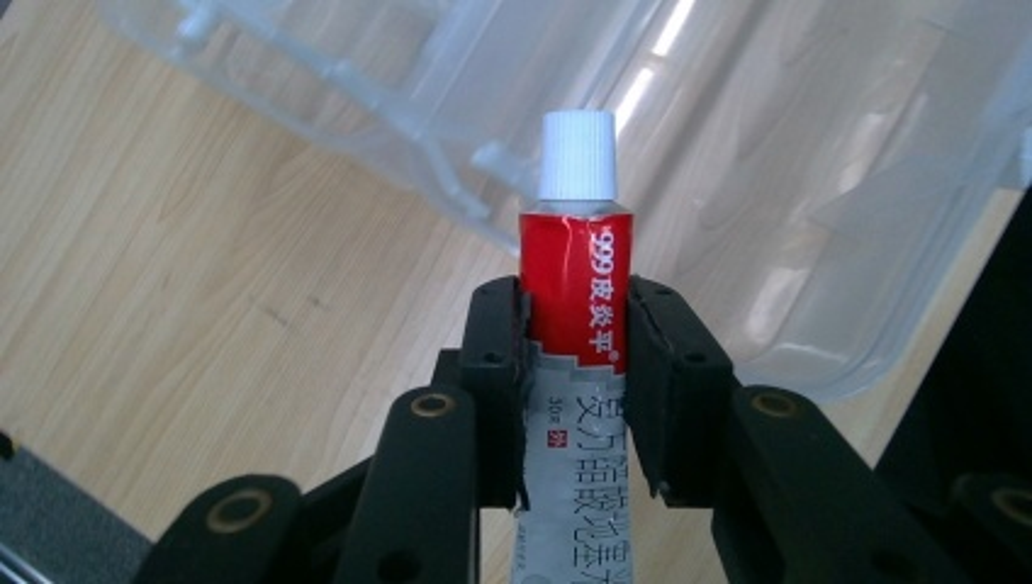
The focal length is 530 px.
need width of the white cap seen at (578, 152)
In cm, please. Around 1.3cm.
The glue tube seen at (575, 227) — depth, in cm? Around 9.4cm.
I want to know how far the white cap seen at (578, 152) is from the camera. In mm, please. Around 97mm.
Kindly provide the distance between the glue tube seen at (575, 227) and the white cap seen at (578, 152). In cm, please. Around 1.4cm.
